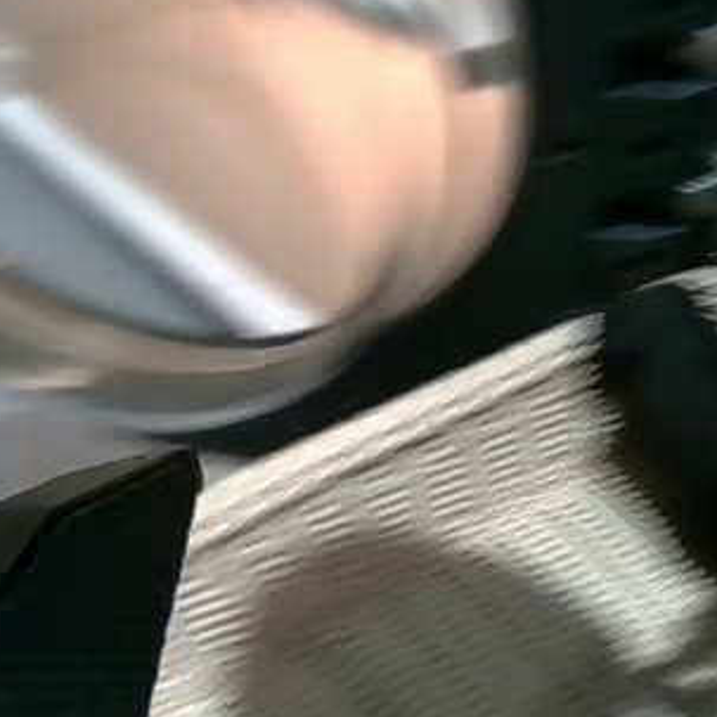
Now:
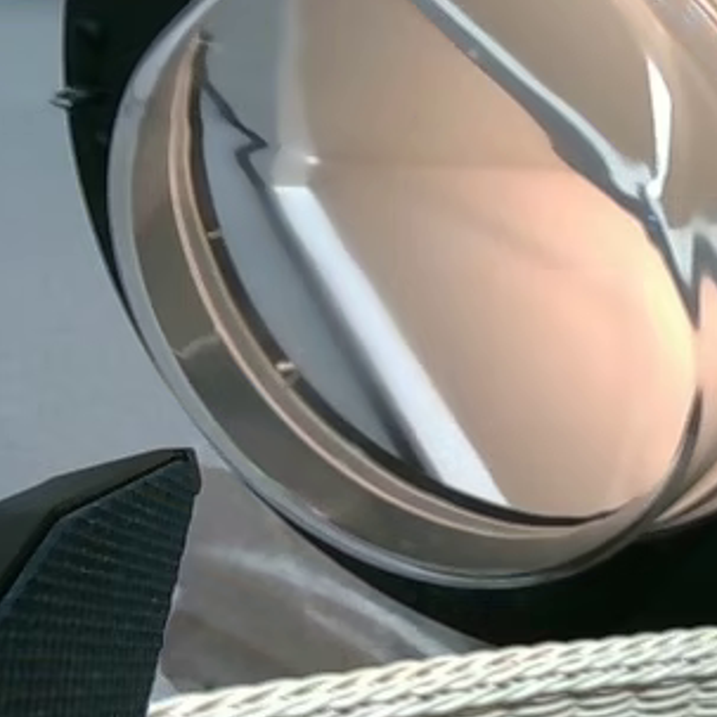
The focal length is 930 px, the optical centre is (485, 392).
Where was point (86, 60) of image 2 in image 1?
out of view
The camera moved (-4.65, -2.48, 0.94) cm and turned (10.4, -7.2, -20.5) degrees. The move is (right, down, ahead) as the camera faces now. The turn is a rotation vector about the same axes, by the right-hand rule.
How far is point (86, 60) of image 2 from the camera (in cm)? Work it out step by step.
Same point in image 1: out of view, so can't triangulate
Estimated depth ≈ 39.4 cm
